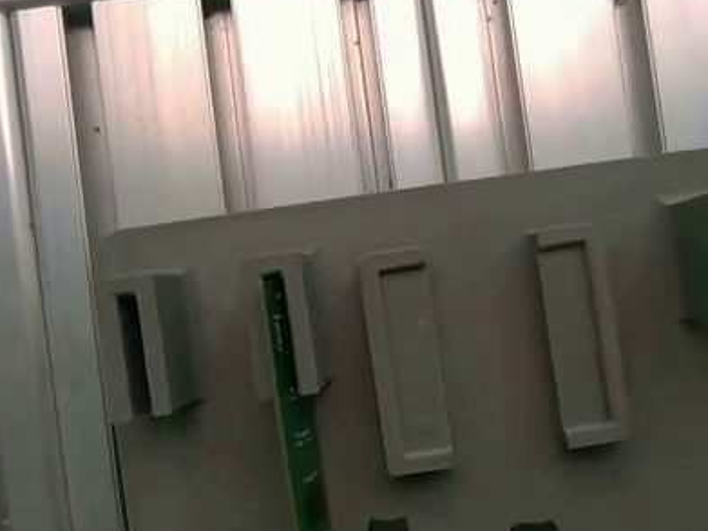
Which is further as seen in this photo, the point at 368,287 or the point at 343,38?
the point at 343,38

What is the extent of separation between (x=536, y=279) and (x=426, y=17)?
84 millimetres

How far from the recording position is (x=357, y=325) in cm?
19.5

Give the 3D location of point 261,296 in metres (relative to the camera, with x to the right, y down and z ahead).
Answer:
(-0.022, 0.008, 0.177)

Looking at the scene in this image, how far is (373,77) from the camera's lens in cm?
21.2

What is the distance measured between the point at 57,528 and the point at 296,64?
0.148 meters

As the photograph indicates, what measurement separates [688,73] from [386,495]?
14.9cm

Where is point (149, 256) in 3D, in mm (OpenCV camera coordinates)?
(-56, -2, 202)

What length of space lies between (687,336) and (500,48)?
0.324 ft

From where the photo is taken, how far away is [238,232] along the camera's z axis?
0.658 ft

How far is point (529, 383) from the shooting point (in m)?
0.194

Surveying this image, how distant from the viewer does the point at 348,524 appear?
0.195m

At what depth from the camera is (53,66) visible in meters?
0.214

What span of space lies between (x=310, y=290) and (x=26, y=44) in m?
0.112

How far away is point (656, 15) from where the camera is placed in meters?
0.205

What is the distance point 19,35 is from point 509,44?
0.465ft

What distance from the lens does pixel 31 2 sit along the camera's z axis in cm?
21.5

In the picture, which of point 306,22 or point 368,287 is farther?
point 306,22

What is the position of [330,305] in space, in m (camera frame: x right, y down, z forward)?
(-0.006, 0.011, 0.196)

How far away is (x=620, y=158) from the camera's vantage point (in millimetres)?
202
